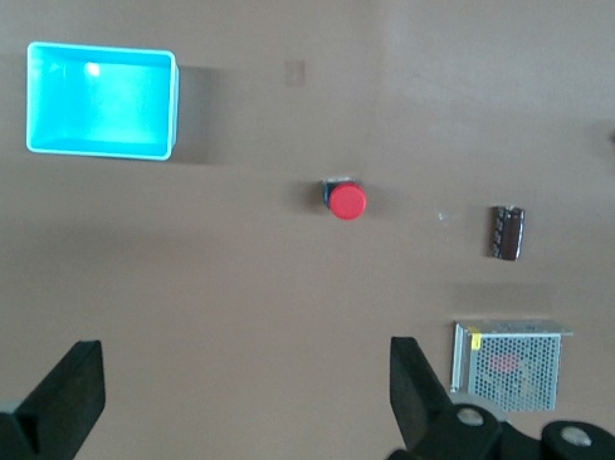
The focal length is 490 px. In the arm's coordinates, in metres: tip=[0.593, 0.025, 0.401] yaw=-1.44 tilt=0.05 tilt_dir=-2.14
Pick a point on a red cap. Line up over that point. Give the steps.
Red cap: pixel (347, 201)
Where the gripper would land: (259, 178)
Error right in the picture ≈ 0.092 m
Error up in the picture ≈ -0.017 m
Picture right, in the arm's axes = (cos(yaw), sin(yaw)) = (cos(-1.44), sin(-1.44)) = (0.130, -0.991)
Picture up, in the arm's axes = (-sin(yaw), cos(yaw)) = (0.991, 0.130)
Move = error right × picture right + error up × picture up = 0.092 × (0.130, -0.991) + (-0.017) × (0.991, 0.130) = (-0.005, -0.093) m
New position = tip + move = (0.593, 0.025) + (-0.005, -0.093) = (0.588, -0.068) m
Distance to move = √((-0.005)² + (-0.093)²) = 0.093 m
Lined up to begin with (within 0.02 m)? 0.093 ≥ 0.02, so no
